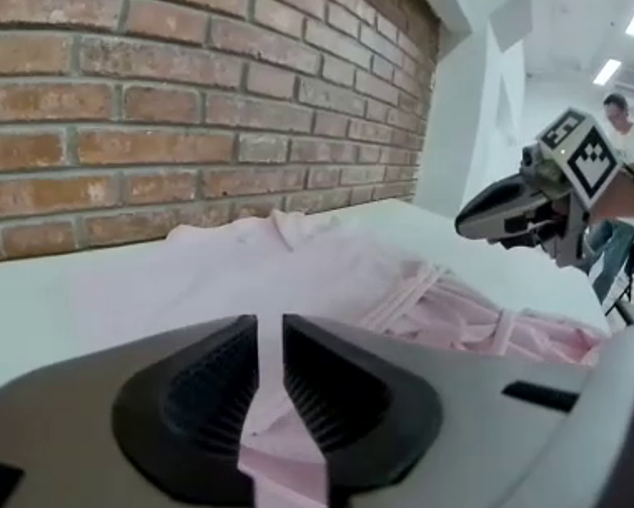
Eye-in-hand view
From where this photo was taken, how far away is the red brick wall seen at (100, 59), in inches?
roughly 6.5 inches
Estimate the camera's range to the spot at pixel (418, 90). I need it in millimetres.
roughly 744 millimetres
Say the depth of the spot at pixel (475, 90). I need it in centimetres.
roughly 74.2 centimetres
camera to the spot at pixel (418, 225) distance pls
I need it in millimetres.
roughly 621 millimetres
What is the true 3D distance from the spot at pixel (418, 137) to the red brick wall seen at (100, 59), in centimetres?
roughly 97.5 centimetres
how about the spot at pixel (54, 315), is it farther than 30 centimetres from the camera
no
